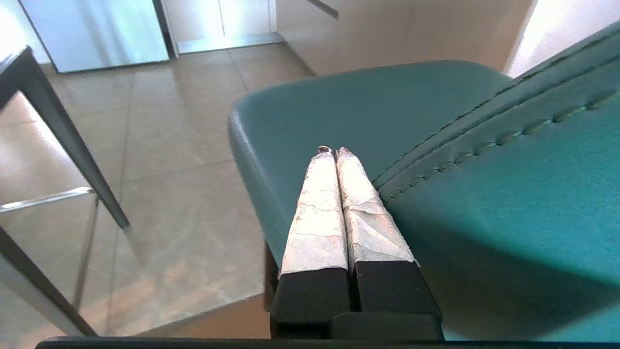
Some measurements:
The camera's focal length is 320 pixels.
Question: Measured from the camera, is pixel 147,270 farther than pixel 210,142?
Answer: no

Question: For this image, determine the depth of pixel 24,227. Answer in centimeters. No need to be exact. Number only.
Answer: 100

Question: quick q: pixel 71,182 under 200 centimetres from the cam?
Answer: yes

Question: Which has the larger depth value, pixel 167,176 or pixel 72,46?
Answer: pixel 72,46

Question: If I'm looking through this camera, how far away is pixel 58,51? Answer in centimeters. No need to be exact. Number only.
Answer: 172

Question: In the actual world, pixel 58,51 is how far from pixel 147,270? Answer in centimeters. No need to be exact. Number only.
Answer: 158

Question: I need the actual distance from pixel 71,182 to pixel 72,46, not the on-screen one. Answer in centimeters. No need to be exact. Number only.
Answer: 104

